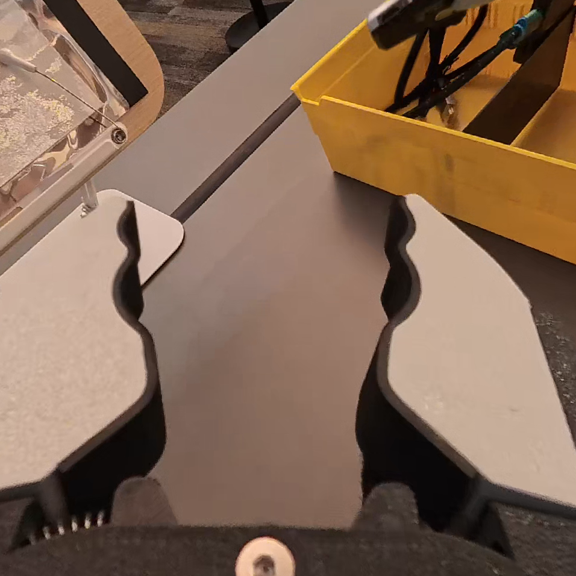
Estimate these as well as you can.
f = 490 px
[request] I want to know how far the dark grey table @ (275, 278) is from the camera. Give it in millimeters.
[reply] That's 418 millimeters.
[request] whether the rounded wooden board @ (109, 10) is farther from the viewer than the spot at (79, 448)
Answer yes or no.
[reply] Yes.
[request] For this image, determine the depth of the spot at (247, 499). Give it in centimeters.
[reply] Its depth is about 32.6 centimeters.
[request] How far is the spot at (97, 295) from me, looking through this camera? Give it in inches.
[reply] Roughly 3.5 inches from the viewpoint.
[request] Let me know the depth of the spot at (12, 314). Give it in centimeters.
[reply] It's roughly 8.5 centimeters from the lens.
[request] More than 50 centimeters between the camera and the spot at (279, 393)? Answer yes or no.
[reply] No.
